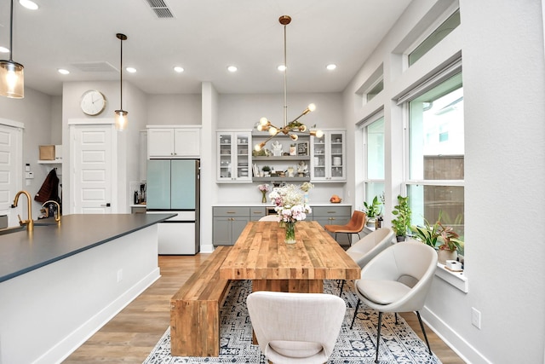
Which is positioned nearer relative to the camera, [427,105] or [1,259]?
[1,259]

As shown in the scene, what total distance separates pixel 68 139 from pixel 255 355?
486 centimetres

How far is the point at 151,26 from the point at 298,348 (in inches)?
139

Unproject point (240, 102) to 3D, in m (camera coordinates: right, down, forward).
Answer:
(-0.66, -1.63, 5.56)

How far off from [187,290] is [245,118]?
400 cm

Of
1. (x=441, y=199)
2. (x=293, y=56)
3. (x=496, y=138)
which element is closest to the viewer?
(x=496, y=138)

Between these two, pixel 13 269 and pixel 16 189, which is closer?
pixel 13 269

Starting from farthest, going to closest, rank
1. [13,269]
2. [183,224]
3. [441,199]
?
[183,224]
[441,199]
[13,269]

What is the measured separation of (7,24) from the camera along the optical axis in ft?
9.87

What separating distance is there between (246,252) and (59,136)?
553cm

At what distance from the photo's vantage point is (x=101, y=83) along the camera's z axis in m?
4.73

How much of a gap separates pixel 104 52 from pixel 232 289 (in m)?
3.63

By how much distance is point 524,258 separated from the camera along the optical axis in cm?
149

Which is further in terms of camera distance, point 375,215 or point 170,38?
point 375,215

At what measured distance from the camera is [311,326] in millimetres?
1304

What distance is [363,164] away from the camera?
473 centimetres

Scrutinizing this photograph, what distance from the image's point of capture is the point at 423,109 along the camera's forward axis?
9.17 ft

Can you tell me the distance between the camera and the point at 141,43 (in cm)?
351

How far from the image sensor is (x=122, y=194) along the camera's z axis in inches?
185

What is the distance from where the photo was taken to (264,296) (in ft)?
4.23

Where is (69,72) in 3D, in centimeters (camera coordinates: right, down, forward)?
(-330, -177, 437)

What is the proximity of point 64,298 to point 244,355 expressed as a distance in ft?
4.80

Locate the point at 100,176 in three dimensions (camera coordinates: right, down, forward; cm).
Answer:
(-299, -9, 470)
